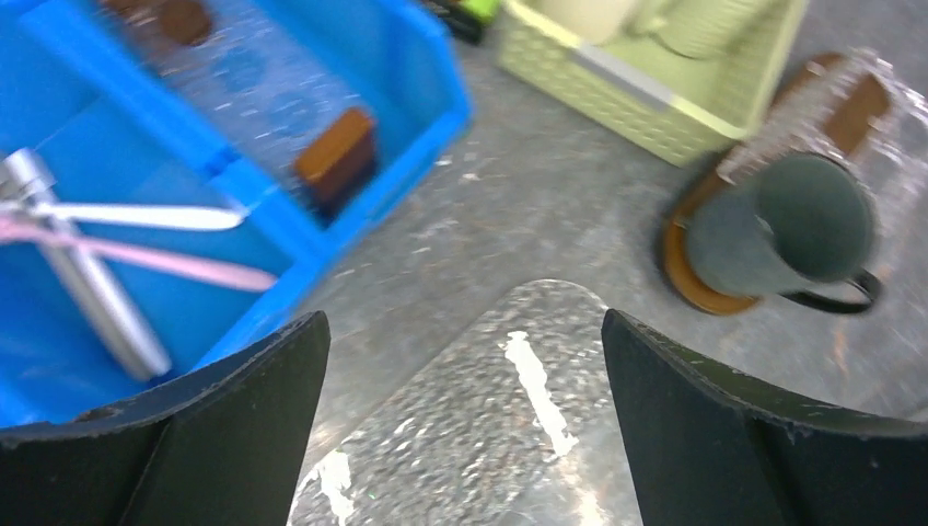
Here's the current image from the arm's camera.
* **the blue bin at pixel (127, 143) left-right relation to gripper:** Left.
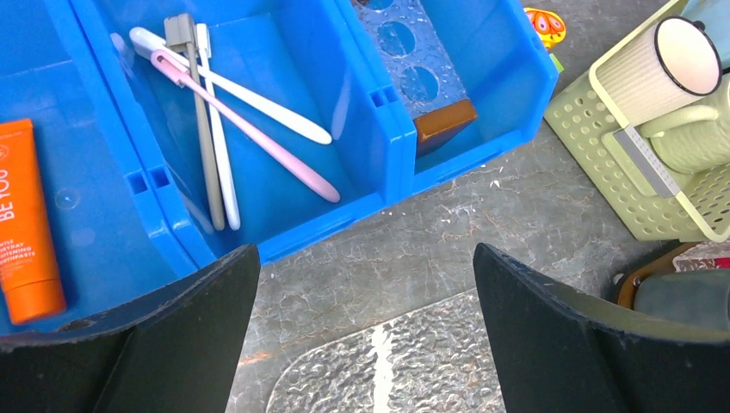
* **the blue bin at pixel (122, 255) left-right relation to gripper:** Left.
